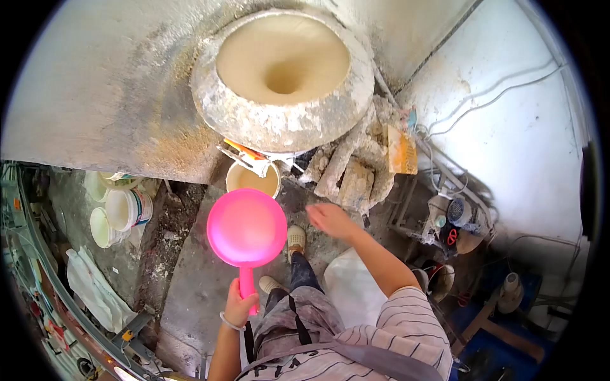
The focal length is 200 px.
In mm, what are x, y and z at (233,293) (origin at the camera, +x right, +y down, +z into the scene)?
(-139, 220, 367)

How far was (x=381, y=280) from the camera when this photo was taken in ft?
1.215

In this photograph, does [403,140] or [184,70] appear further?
[403,140]

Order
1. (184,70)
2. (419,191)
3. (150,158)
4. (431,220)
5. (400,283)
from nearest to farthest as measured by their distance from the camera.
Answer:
(400,283) < (184,70) < (150,158) < (431,220) < (419,191)

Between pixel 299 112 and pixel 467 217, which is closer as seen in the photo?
pixel 299 112

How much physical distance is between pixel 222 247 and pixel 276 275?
84.9 cm

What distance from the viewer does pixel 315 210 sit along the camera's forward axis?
42.9cm

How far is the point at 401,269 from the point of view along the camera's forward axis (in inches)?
13.62

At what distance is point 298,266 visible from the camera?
0.944 m

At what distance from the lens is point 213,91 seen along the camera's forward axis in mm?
398

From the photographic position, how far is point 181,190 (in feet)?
3.872

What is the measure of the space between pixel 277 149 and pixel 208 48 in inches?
15.43

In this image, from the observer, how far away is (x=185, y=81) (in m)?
0.470

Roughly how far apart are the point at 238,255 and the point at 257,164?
1.509 feet

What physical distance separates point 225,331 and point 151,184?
1.140m

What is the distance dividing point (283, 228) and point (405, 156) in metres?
0.433

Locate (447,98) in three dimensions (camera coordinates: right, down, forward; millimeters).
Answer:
(529, -332, 481)

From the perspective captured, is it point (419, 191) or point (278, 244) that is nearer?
point (278, 244)

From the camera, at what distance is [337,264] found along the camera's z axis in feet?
3.705

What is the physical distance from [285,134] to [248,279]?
34.0cm

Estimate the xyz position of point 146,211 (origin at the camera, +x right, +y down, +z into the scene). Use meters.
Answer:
(-0.962, 0.121, 0.968)

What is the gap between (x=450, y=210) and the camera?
0.822 m

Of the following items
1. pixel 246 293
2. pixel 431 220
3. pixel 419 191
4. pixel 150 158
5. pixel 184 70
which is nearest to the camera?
pixel 246 293
